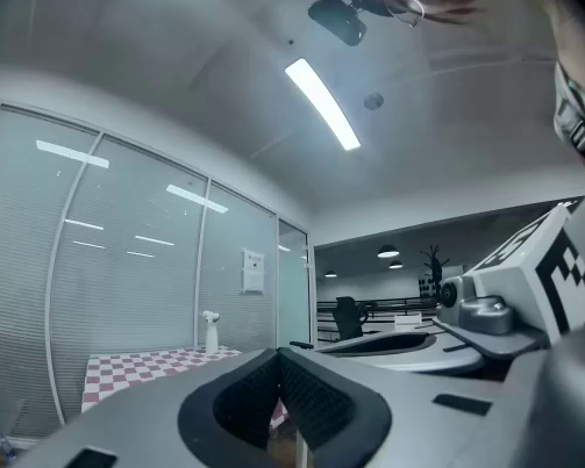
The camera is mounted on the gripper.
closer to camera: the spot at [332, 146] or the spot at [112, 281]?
It looks like the spot at [112, 281] is nearer.
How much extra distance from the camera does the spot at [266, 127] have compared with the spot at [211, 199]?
16.5in more distance.
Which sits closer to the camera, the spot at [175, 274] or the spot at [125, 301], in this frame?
the spot at [125, 301]
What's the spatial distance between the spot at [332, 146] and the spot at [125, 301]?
Around 110.8in.
